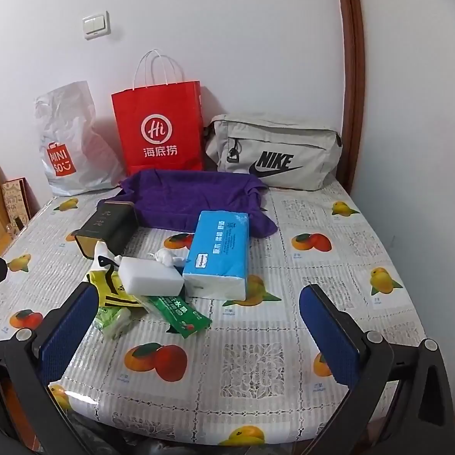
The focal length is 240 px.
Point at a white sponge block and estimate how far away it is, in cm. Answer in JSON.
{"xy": [144, 277], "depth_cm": 28.7}
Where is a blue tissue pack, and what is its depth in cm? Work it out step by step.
Position in the image: (216, 264)
Endpoints: (188, 253), (247, 256)
Apparent size = sqrt((247 - 188)^2 + (256 - 253)^2) = 59 px
Actual size: about 8.6 cm
Depth = focal length * actual size / apparent size = 240 * 8.6 / 59 = 35.0 cm
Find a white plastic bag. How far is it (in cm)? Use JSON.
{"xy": [77, 159], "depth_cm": 56.5}
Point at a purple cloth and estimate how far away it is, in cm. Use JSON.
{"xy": [167, 199], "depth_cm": 59.1}
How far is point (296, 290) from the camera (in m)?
0.338
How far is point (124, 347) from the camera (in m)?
0.279
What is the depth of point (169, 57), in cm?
58.8
